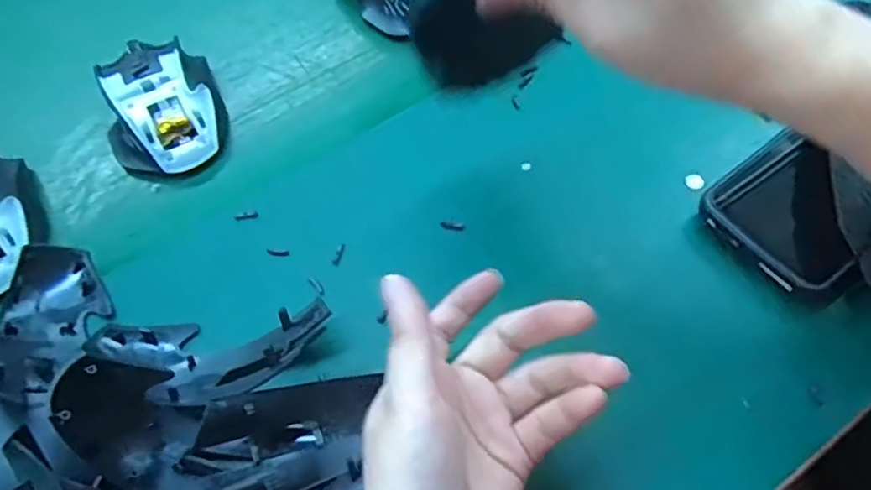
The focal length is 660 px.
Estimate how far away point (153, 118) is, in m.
0.42
